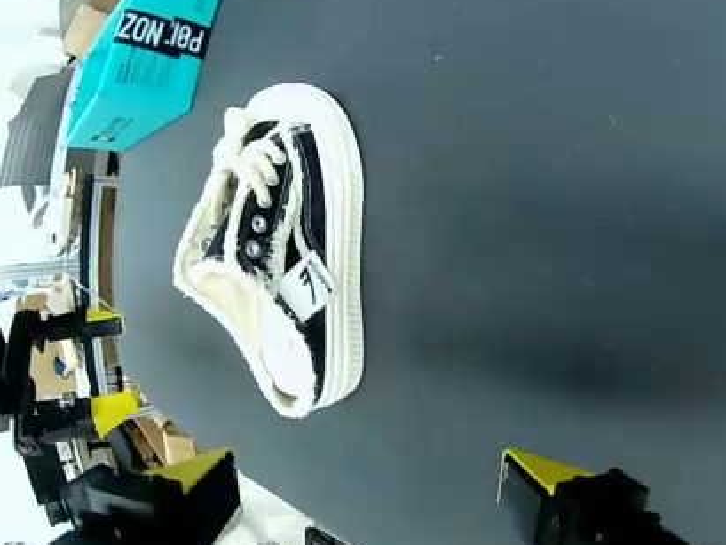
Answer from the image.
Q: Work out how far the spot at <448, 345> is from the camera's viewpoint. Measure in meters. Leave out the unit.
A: 0.233
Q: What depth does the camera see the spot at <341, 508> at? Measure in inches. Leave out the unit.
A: 11.4
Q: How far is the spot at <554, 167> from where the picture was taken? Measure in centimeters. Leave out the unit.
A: 19.2
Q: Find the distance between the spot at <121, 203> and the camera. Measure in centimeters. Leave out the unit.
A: 65.5
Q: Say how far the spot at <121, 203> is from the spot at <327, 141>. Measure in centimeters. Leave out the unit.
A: 62.7
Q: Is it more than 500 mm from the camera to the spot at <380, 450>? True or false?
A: False
